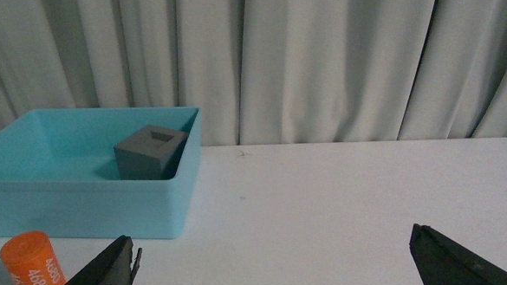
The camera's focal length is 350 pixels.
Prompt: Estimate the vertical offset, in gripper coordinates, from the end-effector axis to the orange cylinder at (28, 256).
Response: down: 187 millimetres

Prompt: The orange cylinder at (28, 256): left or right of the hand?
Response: left

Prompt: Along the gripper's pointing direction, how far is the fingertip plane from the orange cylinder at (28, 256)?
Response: 173 millimetres

